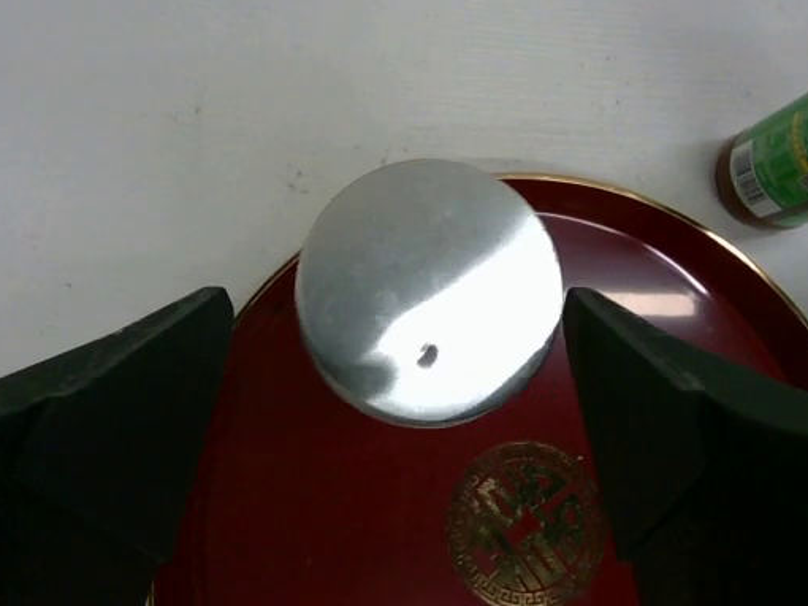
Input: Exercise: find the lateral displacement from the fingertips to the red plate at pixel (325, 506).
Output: left by 3.3 cm
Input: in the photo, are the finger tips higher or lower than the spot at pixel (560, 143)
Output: lower
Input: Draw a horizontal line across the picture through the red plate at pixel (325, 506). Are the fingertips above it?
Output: yes
